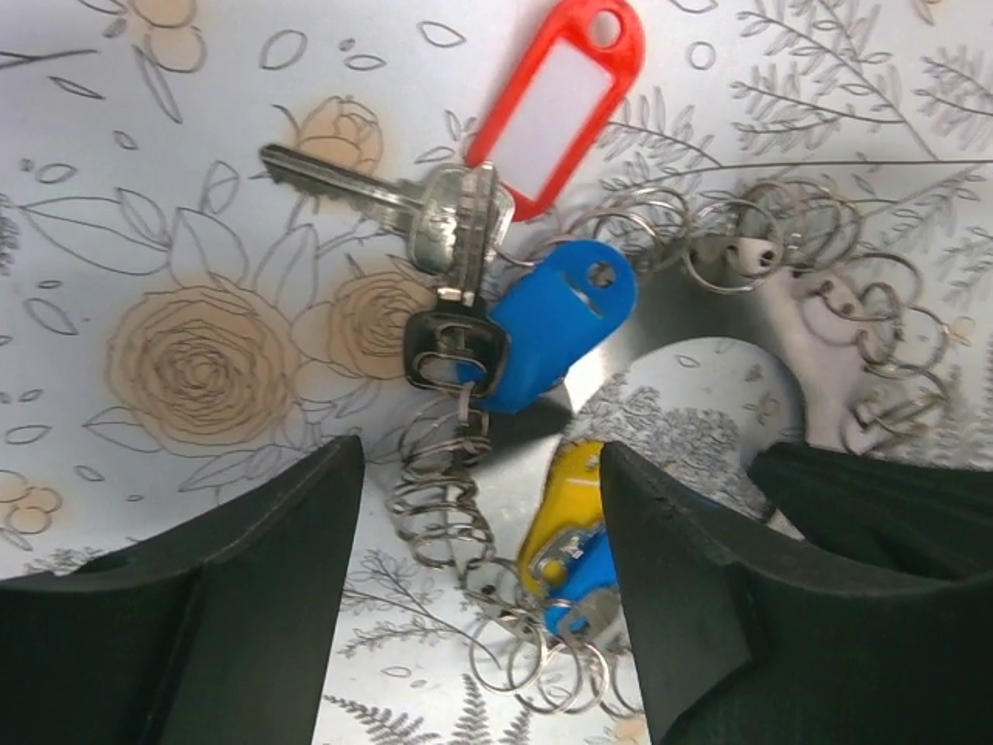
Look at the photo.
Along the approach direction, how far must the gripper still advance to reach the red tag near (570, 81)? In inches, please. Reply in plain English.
To be level with the red tag near (570, 81), the gripper must still advance 1.8 in.
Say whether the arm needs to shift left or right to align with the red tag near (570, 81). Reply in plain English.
Aligning the TCP with the red tag near (570, 81) requires a shift to the right.
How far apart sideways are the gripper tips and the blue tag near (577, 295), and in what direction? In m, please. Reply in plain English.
The off-center distance of the blue tag near (577, 295) from the gripper centerline is 0.022 m to the right.
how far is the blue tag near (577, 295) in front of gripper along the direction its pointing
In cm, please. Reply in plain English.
Ignoring sideways offset, the blue tag near (577, 295) is ahead of the fingertips along the gripper's axis by 1.7 cm.
